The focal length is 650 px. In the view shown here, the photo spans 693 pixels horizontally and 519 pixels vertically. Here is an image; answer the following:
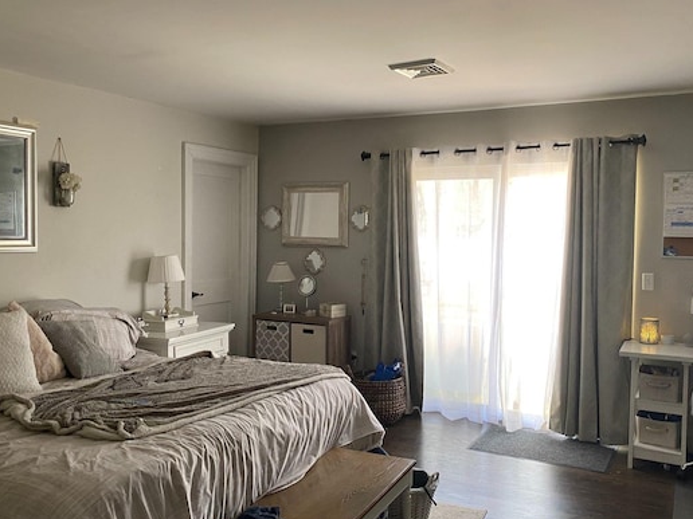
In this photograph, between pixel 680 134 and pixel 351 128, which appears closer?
pixel 680 134

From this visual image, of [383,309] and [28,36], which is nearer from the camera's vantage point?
[28,36]

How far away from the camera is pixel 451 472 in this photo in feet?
13.4

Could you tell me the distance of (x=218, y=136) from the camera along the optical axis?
5465 mm

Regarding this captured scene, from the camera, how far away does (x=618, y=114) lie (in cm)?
459

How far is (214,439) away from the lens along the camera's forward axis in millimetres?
2521

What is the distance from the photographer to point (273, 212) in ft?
19.4

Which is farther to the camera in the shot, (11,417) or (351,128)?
(351,128)

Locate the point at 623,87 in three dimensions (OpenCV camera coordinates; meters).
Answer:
(1.82, -1.13, 4.27)

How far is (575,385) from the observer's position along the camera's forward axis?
4657mm

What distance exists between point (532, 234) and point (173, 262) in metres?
2.67

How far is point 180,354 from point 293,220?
1.82 meters

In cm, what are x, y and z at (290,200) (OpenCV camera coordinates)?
(-50, -53, 584)

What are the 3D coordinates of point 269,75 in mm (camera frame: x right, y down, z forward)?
(-475, -1131, 3979)

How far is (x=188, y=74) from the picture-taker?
12.9ft

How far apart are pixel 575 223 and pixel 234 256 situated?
294cm

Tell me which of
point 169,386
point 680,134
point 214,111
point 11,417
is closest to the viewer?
point 11,417

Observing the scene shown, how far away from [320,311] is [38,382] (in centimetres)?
264

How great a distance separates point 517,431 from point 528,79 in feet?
8.40

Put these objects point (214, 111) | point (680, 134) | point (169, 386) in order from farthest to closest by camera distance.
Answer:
point (214, 111), point (680, 134), point (169, 386)

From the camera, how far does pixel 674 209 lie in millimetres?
4432

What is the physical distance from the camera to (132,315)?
4.72 meters

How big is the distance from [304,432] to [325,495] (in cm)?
34
